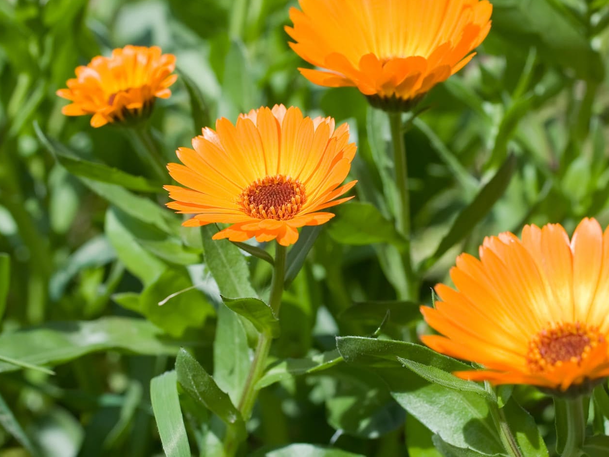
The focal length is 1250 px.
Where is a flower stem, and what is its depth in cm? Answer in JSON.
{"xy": [259, 353], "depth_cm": 30.2}
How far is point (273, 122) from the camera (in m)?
0.295
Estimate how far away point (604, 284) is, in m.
0.269
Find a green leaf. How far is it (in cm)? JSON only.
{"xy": [72, 343], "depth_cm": 36.3}
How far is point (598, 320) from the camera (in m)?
0.269
